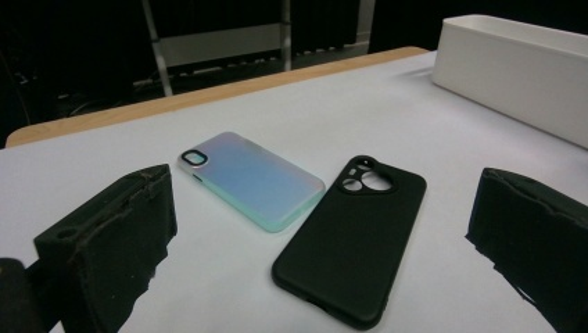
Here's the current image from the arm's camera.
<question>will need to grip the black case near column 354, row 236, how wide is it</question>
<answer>That'd be about 7.5 centimetres.</answer>
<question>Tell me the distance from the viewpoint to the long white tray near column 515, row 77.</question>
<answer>Estimated at 37.9 centimetres.</answer>
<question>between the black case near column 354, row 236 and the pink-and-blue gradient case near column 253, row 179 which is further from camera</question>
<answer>The pink-and-blue gradient case lies farther out.</answer>
